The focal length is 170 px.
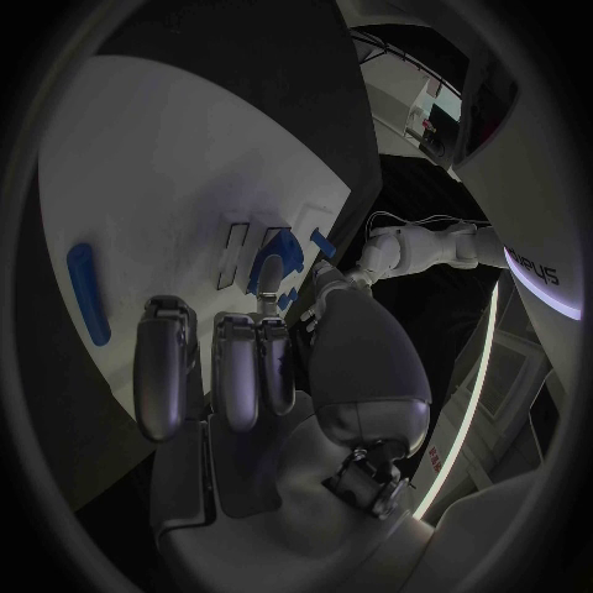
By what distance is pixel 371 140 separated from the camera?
236 mm

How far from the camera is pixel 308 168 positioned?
16.2cm

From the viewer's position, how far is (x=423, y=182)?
0.888 m

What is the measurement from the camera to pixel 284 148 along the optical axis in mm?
121

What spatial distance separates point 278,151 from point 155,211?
0.329 feet

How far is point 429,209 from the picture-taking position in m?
0.868

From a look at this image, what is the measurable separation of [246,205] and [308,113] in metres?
0.088

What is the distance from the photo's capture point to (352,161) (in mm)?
233

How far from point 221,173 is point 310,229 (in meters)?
0.169

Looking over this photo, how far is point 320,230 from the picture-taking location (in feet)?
0.934

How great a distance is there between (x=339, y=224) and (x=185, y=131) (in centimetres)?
36.7

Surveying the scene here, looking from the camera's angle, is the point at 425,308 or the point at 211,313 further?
the point at 425,308

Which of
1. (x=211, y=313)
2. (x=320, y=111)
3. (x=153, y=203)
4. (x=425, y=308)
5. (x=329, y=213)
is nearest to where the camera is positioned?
(x=153, y=203)

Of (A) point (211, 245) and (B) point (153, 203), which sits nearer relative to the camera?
(B) point (153, 203)

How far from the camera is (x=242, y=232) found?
0.420 feet

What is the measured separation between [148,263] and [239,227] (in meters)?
0.069

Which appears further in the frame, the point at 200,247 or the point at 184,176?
the point at 200,247

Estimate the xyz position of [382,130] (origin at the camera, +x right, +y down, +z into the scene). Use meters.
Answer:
(0.724, -1.066, 0.964)

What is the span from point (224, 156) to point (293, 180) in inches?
3.34

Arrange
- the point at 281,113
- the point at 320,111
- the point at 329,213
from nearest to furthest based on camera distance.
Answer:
the point at 281,113 < the point at 320,111 < the point at 329,213

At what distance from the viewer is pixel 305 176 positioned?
0.167 meters

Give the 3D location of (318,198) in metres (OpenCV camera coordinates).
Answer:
(0.037, -0.111, 0.218)

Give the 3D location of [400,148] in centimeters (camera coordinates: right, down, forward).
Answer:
(85.5, -92.9, 94.5)
